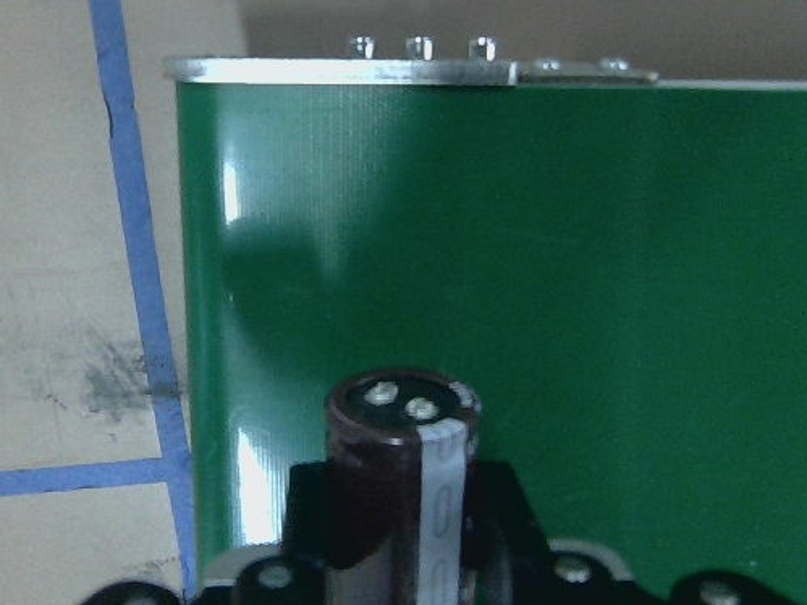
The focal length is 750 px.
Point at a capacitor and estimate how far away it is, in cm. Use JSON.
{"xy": [398, 424], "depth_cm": 14.1}
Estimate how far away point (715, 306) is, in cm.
18.6
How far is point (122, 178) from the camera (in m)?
0.25
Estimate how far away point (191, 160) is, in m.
0.18
